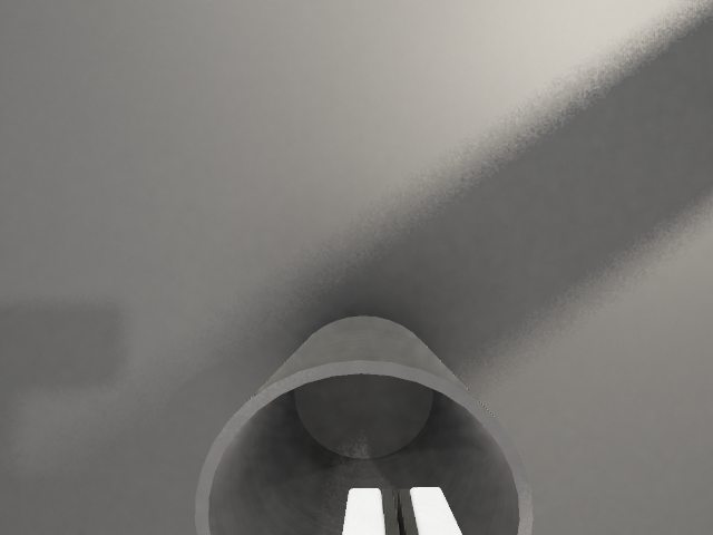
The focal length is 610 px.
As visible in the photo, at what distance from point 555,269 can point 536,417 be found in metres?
0.053

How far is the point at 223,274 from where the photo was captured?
20.4 centimetres

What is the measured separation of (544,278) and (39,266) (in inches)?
6.63

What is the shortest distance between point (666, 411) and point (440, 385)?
0.123 m

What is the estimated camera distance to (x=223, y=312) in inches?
8.14

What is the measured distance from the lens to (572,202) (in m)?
0.198

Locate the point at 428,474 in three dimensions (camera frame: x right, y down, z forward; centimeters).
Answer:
(2.2, 6.4, 19.0)

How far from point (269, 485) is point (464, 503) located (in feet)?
0.179

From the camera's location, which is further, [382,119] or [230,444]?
[382,119]

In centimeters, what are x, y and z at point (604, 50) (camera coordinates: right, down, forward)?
(7.7, -6.7, 18.9)

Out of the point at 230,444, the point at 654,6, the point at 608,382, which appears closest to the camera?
the point at 230,444

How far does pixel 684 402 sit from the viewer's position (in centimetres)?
21.1

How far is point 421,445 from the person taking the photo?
0.204 metres

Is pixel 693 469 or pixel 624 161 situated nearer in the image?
pixel 624 161

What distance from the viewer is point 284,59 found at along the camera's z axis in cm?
19.1

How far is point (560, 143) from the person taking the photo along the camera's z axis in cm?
19.5

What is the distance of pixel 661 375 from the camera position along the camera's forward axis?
209mm

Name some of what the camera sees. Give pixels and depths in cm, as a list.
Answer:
- cup (360,440): 21.1 cm
